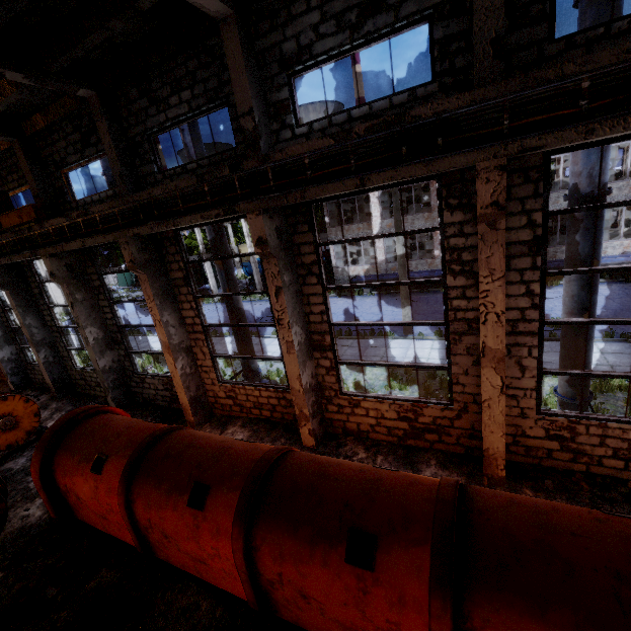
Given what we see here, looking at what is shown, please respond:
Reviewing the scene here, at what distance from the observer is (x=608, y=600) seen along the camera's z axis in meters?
3.22

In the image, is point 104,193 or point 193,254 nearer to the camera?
point 104,193

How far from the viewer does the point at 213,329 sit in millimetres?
23977

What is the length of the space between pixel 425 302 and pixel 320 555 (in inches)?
744

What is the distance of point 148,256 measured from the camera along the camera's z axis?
9610 mm

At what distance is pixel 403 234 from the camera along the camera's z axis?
22.4 ft

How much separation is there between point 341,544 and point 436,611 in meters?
1.27

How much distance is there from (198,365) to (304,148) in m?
7.98

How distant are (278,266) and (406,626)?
6370 millimetres

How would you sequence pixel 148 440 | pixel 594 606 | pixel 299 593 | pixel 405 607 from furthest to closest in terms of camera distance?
pixel 148 440 > pixel 299 593 > pixel 405 607 > pixel 594 606

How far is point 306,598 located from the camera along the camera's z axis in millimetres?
4702

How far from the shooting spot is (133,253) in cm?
919

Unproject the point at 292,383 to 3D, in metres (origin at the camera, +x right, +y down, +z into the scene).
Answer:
(-0.61, 1.78, 8.46)

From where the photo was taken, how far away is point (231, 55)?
6.59 metres

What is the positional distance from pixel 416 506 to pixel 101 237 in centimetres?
1043

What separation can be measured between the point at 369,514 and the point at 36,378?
2026cm

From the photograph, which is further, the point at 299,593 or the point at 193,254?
the point at 193,254

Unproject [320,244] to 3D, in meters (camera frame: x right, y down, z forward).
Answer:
(0.12, -1.68, 7.71)

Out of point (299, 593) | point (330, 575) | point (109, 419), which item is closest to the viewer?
point (330, 575)

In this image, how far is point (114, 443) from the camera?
7.27 meters

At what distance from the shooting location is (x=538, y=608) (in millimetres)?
3375

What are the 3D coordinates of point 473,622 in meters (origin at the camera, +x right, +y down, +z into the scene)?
(1.76, 3.42, 3.58)

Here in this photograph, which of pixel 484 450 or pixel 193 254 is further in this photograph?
pixel 193 254
